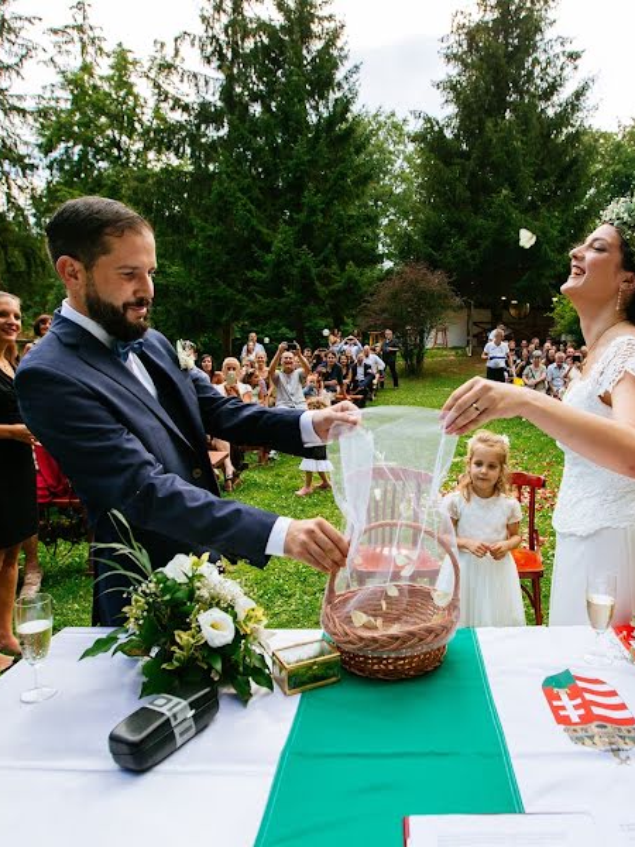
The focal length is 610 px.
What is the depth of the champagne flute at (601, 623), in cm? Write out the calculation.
Edge pixels: (601, 573), (608, 661)
Physical size: about 28.2 cm
Size in pixels = sqrt((608 - 601)^2 + (661 - 573)^2) = 88 px
Distance = focal length * physical size / size in pixels = 610 * 28.2 / 88 = 195.5 cm
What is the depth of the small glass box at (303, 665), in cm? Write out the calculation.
Edge pixels: (275, 675), (340, 656)
Physical size: about 20.7 cm
Size in pixels = sqrt((340 - 275)^2 + (675 - 656)^2) = 68 px
Distance = focal length * physical size / size in pixels = 610 * 20.7 / 68 = 185.7 cm
